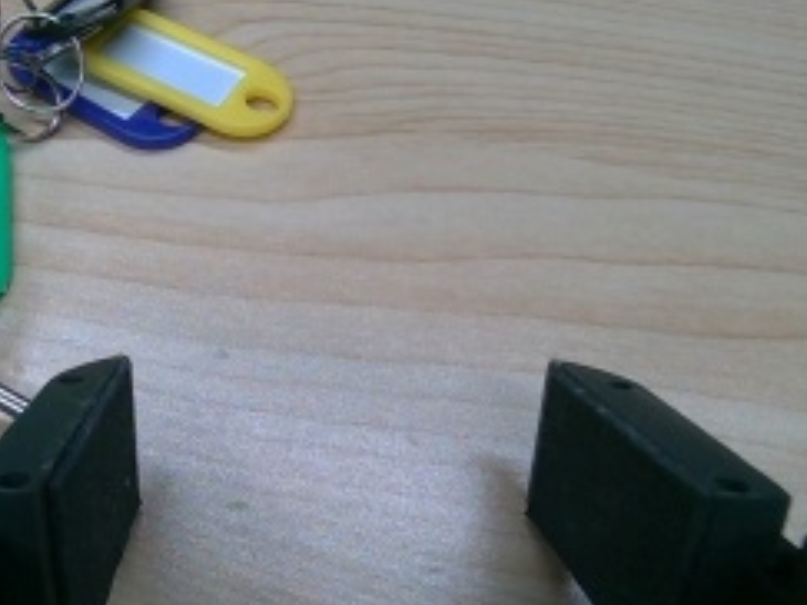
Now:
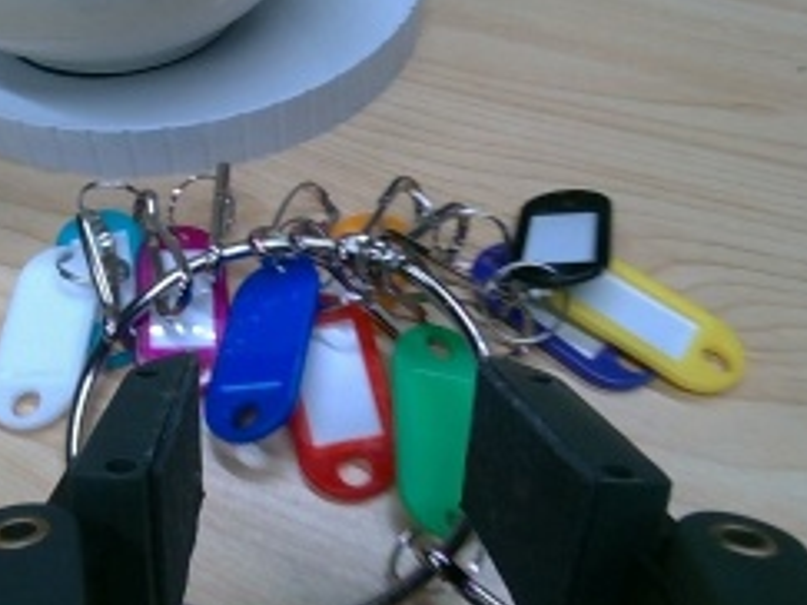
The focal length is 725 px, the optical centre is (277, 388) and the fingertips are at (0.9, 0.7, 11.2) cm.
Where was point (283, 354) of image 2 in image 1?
out of view
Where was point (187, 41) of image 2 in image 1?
out of view
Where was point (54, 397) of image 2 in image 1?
out of view
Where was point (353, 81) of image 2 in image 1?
out of view
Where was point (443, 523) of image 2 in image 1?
out of view
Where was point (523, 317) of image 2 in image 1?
[49, 85]
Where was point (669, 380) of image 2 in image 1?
[213, 130]
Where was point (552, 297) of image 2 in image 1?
[71, 53]
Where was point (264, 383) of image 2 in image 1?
out of view
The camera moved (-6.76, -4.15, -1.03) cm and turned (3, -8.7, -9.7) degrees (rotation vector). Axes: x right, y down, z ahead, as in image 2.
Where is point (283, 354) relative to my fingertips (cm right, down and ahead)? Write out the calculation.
Same point in image 1: out of view, so can't triangulate
Depth ≈ 15.0 cm
Right of the camera = (x - centre x) * depth / focal length = (283 - 277) * 15.0 / 725 = 0.1 cm
Down from the camera = (y - centre y) * depth / focal length = (354 - 388) * 15.0 / 725 = -0.7 cm
Offset = (right, down, depth) - fingertips = (0.1, -0.7, 15.0) - (0.9, 0.7, 11.2) = (-0.8, -1.4, 3.8) cm
Between the fingers? no
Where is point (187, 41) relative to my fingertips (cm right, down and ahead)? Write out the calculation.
Same point in image 1: out of view, so can't triangulate
Depth ≈ 18.8 cm
Right of the camera = (x - centre x) * depth / focal length = (187 - 277) * 18.8 / 725 = -2.3 cm
Down from the camera = (y - centre y) * depth / focal length = (41 - 388) * 18.8 / 725 = -9.0 cm
Offset = (right, down, depth) - fingertips = (-2.3, -9.0, 18.8) - (0.9, 0.7, 11.2) = (-3.2, -9.7, 7.6) cm
Between the fingers? no
